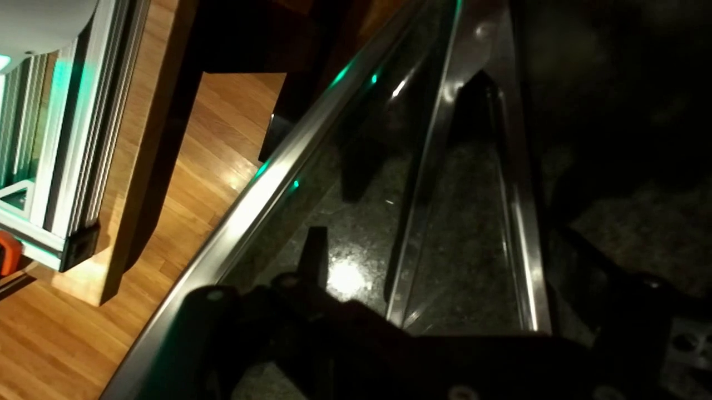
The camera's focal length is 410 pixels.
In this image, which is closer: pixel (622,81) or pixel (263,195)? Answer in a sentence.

Of the two, pixel (622,81) and pixel (263,195), the one nearest the camera is pixel (622,81).

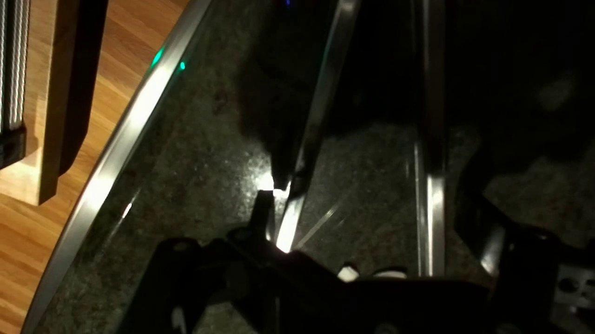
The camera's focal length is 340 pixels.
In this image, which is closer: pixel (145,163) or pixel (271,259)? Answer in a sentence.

Of the two, pixel (145,163) and pixel (271,259), the one nearest the camera is pixel (271,259).

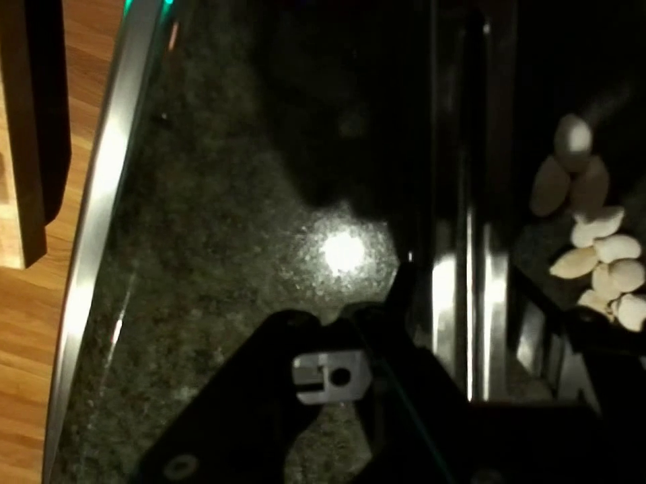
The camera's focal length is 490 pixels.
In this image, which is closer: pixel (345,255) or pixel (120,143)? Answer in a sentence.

Of the two, pixel (345,255) and pixel (120,143), the one nearest the camera is pixel (345,255).

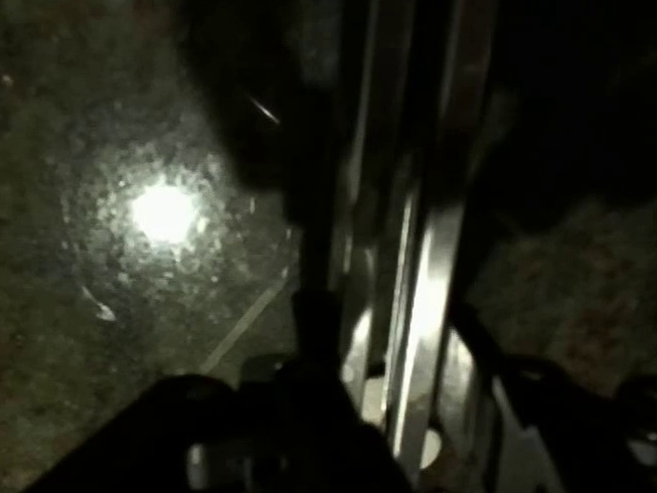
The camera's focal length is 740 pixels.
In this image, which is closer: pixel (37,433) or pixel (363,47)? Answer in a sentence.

Of the two, pixel (37,433) and pixel (363,47), the one nearest the camera is pixel (363,47).

